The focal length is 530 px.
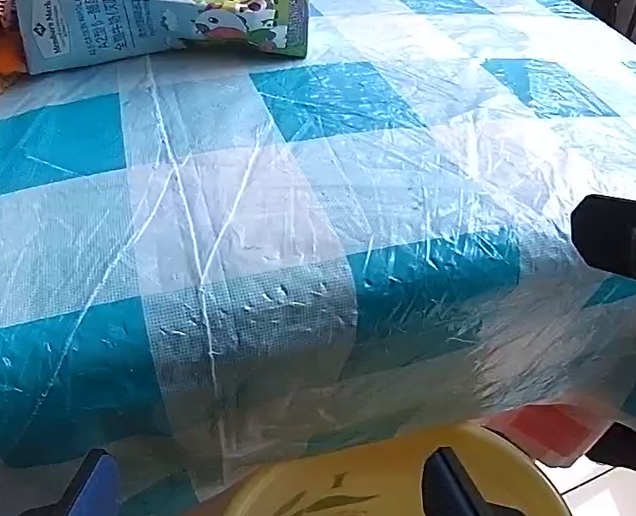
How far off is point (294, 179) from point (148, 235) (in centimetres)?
4.8

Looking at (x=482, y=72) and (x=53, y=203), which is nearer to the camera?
(x=53, y=203)

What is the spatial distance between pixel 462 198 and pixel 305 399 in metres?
0.080

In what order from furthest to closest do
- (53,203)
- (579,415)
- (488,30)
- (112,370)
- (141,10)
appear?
(579,415)
(488,30)
(141,10)
(53,203)
(112,370)

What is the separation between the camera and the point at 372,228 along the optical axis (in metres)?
0.148

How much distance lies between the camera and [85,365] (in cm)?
11.8

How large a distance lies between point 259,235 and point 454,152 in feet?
0.262

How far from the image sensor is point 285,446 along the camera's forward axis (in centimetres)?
20.4

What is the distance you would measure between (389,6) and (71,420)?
0.264 m

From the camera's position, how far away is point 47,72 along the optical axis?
0.657ft

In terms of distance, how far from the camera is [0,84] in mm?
193

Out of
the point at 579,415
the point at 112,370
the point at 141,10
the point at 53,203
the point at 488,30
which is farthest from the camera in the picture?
the point at 579,415

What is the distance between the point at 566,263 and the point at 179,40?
174 millimetres

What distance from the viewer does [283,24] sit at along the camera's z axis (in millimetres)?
202

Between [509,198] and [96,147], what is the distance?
138 millimetres

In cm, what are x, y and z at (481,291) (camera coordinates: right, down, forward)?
(4.8, 0.9, 15.2)

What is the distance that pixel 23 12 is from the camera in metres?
0.175

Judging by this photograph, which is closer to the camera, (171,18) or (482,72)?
(171,18)

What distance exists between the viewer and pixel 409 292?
0.143 metres

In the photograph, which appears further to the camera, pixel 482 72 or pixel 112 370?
pixel 482 72

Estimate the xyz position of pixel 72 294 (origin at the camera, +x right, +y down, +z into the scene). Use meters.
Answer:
(-0.062, 0.008, 0.125)

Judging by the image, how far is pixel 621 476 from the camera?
0.561 metres

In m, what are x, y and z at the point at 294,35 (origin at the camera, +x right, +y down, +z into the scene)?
(-0.008, -0.093, 0.210)
